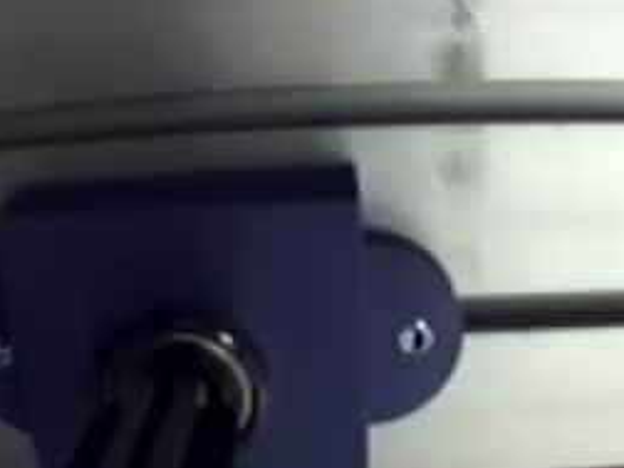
The camera is separated from point (196, 115) by 20.7cm.
The distance from the camera to point (612, 333) comes out to 21.9cm.
The distance separating point (612, 333) and point (281, 335) is roughly 8.2cm.
The range from the camera to point (281, 335) is 19.4cm.
Going straight from point (196, 115) to point (199, 414) covers 7.1cm.
